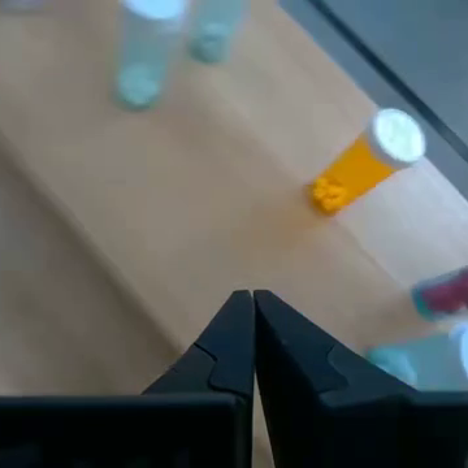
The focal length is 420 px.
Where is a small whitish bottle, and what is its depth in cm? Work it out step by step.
Position in the image: (138, 60)
Opposite edges: (120, 51), (172, 55)
Apparent size = sqrt((172 - 120)^2 + (55 - 51)^2) = 52 px
Actual size: about 2.3 cm
Distance from the camera = focal length * actual size / apparent size = 420 * 2.3 / 52 = 18.6 cm
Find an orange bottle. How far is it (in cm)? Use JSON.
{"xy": [389, 147], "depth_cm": 17.4}
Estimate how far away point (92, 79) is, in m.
0.215
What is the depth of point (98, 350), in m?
0.215
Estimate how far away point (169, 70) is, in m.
0.232
